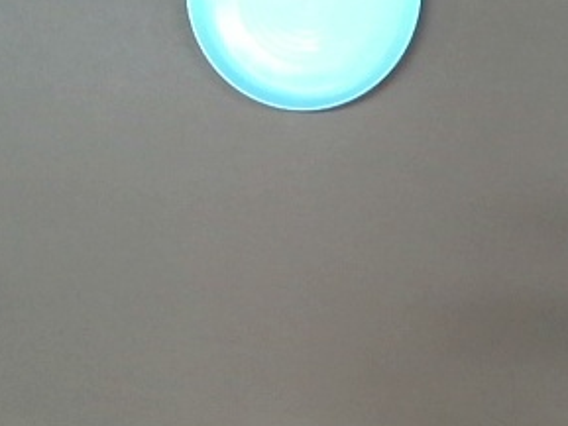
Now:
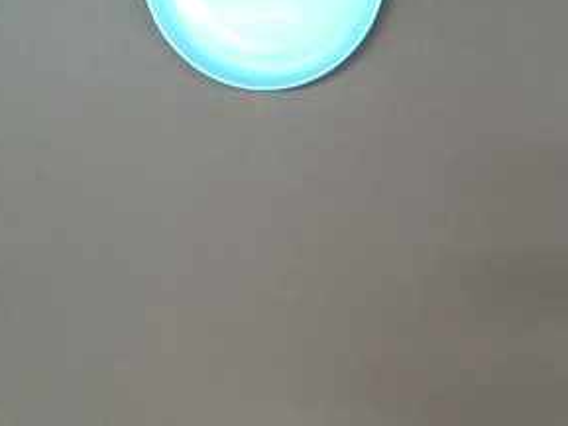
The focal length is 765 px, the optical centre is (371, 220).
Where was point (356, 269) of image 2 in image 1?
[378, 286]
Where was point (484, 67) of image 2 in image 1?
[509, 97]
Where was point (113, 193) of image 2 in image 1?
[146, 203]
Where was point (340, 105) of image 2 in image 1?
[370, 127]
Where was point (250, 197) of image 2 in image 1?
[279, 212]
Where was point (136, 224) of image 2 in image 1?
[167, 235]
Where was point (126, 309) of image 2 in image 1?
[153, 316]
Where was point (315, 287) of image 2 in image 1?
[337, 302]
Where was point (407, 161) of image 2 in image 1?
[432, 184]
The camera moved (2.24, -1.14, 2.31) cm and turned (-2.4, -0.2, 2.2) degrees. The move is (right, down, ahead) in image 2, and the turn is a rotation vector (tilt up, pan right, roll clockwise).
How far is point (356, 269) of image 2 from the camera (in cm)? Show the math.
In image 1: (378, 286)
Lens distortion: small
With the camera's turn undone = (378, 286) rotated by (2.4, 0.2, -2.2) degrees = (383, 253)
Shift in x = 383 − 356 = 27 px
Pixels from centre = 383 − 371 = 12 px
Depth = (focal length × move right − pixels from centre × move ahead) / shift = (765 × 2.24 − 12 × 2.31) / 27 = (1713.6 − 27.72) / 27 = 1685.88 / 27 = 62.4 cm
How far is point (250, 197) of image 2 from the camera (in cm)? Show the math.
In image 1: (279, 212)
Lens distortion: small
With the camera's turn undone = (279, 212) rotated by (2.4, 0.2, -2.2) degrees = (281, 183)
Shift in x = 281 − 250 = 31 px
Pixels from centre = 281 − 371 = -90 px
Depth = (focal length × move right − pixels from centre × move ahead) / shift = (765 × 2.24 − (-90) × 2.31) / 31 = (1713.6 − (-207.9)) / 31 = 1921.5 / 31 = 62.0 cm
